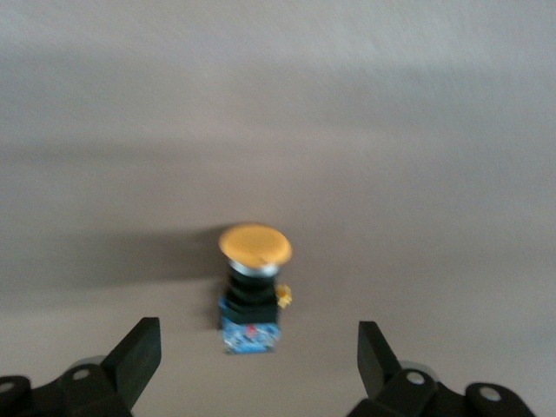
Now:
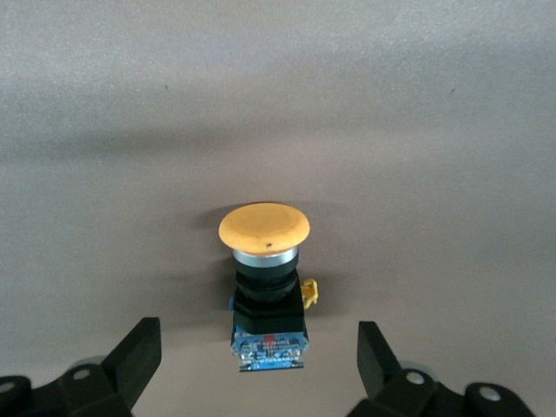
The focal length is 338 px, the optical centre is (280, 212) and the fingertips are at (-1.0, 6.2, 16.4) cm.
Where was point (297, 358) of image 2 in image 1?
[270, 344]
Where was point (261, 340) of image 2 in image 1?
[244, 329]
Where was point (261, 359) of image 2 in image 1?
[243, 344]
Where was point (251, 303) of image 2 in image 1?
[240, 301]
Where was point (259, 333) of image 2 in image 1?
[243, 323]
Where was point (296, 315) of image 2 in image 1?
[272, 312]
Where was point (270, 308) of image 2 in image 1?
[254, 306]
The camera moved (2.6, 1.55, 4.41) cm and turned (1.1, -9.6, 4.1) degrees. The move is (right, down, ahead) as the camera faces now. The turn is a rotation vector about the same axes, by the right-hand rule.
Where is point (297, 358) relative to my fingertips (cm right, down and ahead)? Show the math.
Match in image 1: (270, 344)
Lens distortion: small
Without the rotation = (270, 344) rotated by (-1.1, 9.6, -4.1) degrees = (337, 351)
Disparity in x = 337 − 297 = 40 px
Pixels from centre = 337 − 280 = 57 px
Depth = (focal length × move right − pixels from centre × move ahead) ÷ disparity = (338 × 2.6 − 57 × 4.41) ÷ 40 = (878.8 − 251.37) ÷ 40 = 627.43 ÷ 40 = 15.7 cm
Right of the camera = (x − centre x) × depth ÷ focal length = (297 − 280) × 15.7 ÷ 338 = 0.8 cm
Down from the camera = (y − centre y) × depth ÷ focal length = (358 − 212) × 15.7 ÷ 338 = 6.8 cm
Offset = (right, down, depth) − fingertips = (0.8, 6.8, 15.7) − (-1.0, 6.2, 16.4) = (1.8, 0.6, -0.7) cm
Between the fingers? yes
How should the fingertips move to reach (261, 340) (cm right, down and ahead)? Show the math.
Match in image 1: (244, 329)
Lens distortion: small
Without the rotation = (244, 329) rotated by (-1.1, 9.6, -4.1) degrees = (309, 336)
Disparity in x = 309 − 261 = 48 px
Pixels from centre = 309 − 280 = 29 px
Depth = (focal length × move right − pixels from centre × move ahead) ÷ disparity = (338 × 2.6 − 29 × 4.41) ÷ 48 = (878.8 − 127.89) ÷ 48 = 750.91 ÷ 48 = 15.6 cm
Right of the camera = (x − centre x) × depth ÷ focal length = (261 − 280) × 15.6 ÷ 338 = -0.9 cm
Down from the camera = (y − centre y) × depth ÷ focal length = (340 − 212) × 15.6 ÷ 338 = 5.9 cm
Offset = (right, down, depth) − fingertips = (-0.9, 5.9, 15.6) − (-1.0, 6.2, 16.4) = (0.1, -0.3, -0.8) cm
Between the fingers? yes
